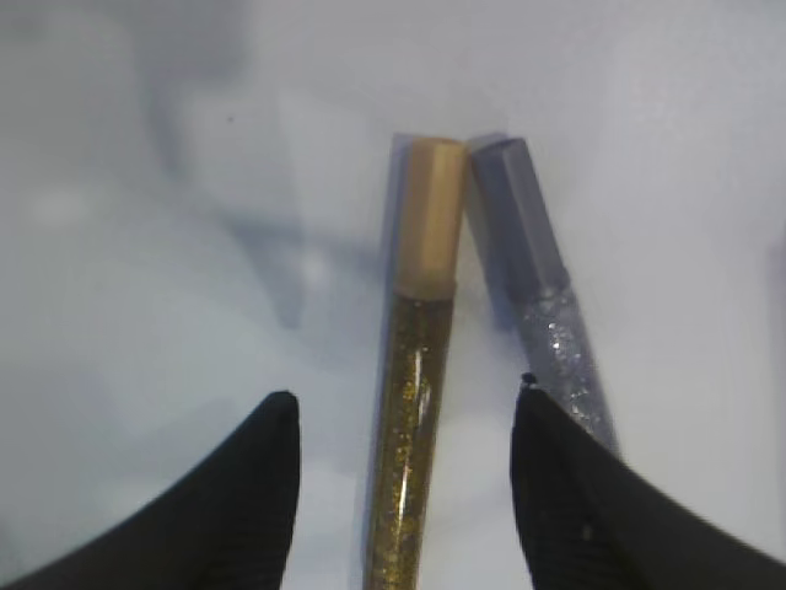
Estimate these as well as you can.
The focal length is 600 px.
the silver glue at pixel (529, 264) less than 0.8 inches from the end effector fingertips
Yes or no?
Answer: No
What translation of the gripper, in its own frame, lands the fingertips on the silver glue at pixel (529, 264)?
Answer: Right: 1.0 inches, then up: 1.2 inches, then forward: 0.7 inches
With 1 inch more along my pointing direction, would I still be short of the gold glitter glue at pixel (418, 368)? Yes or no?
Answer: No
